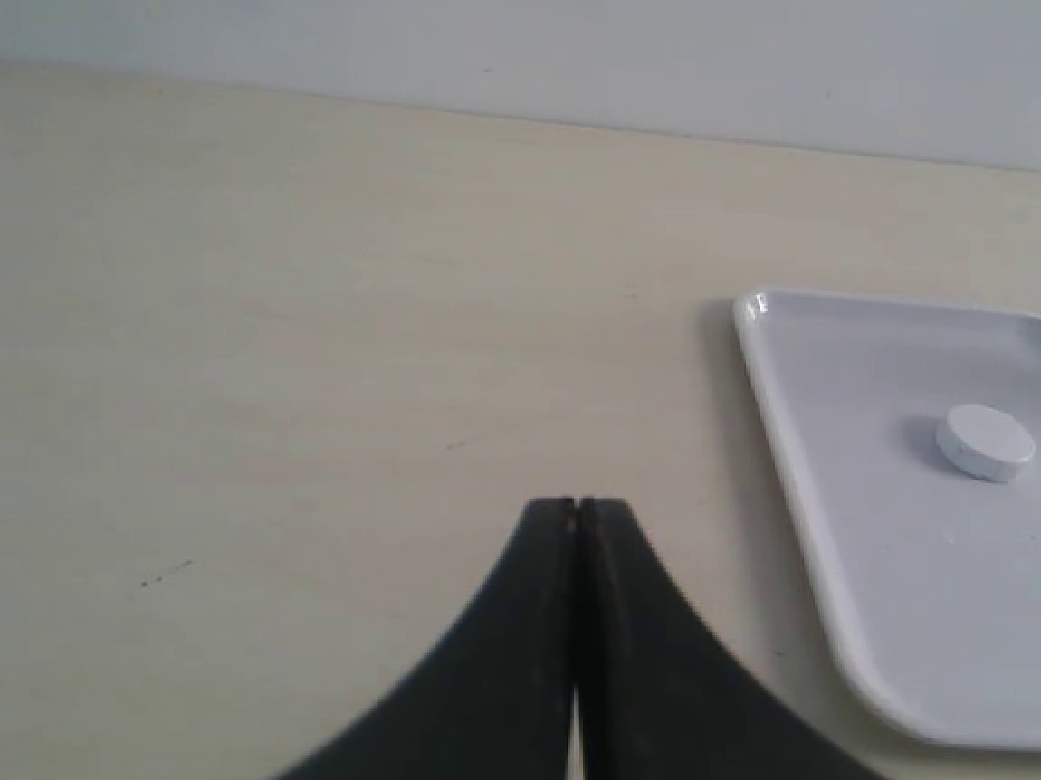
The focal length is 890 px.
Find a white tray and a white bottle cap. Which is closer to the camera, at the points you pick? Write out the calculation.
White tray: at (991, 608), depth: about 32.2 cm
White bottle cap: at (983, 440), depth: about 37.7 cm
Depths: 32.2 < 37.7
Closer: white tray
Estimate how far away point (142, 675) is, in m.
0.27
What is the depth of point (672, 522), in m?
0.34
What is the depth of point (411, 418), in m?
0.37
